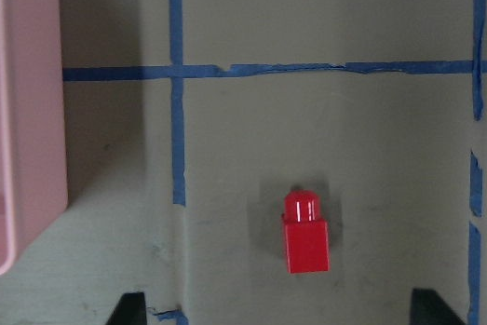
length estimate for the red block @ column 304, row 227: 5.9 cm
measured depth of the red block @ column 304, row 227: 31.5 cm
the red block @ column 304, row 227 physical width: 3.1 cm
